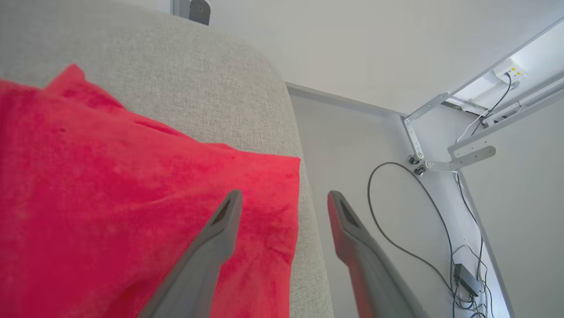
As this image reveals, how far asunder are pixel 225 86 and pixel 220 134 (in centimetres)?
7.4

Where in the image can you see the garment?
(110, 199)

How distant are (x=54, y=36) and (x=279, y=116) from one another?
231 mm

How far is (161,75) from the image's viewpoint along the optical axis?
0.221 m

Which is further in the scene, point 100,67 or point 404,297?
point 100,67

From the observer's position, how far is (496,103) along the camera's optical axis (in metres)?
1.003

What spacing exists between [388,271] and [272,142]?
7.82 inches

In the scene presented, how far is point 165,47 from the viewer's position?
0.243m

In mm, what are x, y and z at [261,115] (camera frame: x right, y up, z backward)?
(-24, 71, -260)

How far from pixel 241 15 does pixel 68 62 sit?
0.407m

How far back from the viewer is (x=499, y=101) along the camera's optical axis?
99.5 centimetres

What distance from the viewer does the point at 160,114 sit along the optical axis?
0.199m

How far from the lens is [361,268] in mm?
70

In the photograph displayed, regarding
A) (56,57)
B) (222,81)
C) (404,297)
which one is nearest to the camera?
(404,297)

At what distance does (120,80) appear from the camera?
0.645ft

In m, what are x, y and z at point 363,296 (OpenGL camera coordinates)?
(0.025, -0.038, -0.067)

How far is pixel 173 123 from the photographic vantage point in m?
0.200
